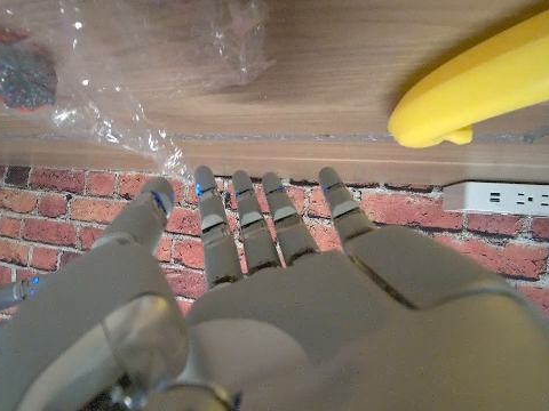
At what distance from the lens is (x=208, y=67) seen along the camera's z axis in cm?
17.3

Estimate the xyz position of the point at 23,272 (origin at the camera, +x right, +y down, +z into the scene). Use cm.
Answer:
(-72.5, 17.8, 62.6)

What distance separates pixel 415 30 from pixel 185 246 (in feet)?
1.824

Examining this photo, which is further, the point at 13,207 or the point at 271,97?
the point at 13,207

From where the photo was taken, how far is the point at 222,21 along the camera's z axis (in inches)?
5.23

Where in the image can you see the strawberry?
(10, 70)

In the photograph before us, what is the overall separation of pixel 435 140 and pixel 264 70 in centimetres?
13.9

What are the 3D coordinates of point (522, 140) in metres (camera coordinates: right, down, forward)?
(0.239, -0.058, 0.296)

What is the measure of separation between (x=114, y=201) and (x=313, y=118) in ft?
1.905

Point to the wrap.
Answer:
(143, 79)

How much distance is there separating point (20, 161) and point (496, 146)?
901 mm

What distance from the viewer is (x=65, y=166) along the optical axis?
576 mm

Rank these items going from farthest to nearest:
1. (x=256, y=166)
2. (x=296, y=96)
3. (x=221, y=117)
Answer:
(x=256, y=166), (x=221, y=117), (x=296, y=96)

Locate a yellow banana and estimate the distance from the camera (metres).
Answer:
(493, 74), 0.141 metres

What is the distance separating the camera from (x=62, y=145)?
39.1 centimetres

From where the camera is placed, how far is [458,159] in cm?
36.5

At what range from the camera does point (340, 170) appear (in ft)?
1.532

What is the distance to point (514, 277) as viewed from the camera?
21.45 inches

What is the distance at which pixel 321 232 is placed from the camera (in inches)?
22.52

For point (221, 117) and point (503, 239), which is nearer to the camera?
point (221, 117)
